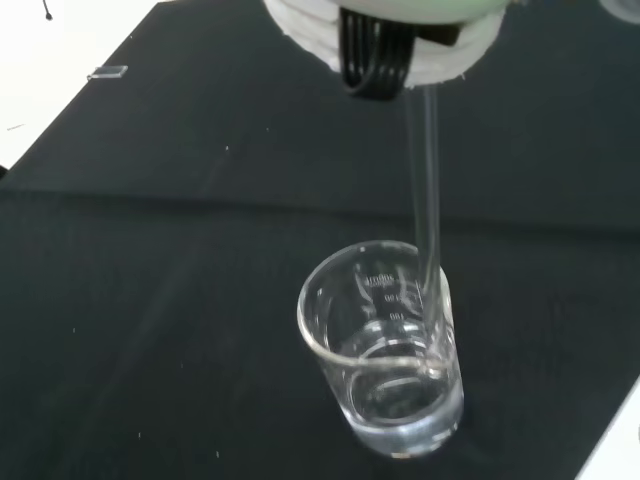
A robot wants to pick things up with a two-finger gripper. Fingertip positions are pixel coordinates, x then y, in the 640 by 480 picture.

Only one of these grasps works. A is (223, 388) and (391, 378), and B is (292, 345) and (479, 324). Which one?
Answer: B

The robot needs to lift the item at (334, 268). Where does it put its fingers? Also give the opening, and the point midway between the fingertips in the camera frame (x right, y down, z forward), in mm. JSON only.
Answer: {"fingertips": [[291, 360], [475, 308]], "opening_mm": 90, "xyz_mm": [28, 44, 286]}

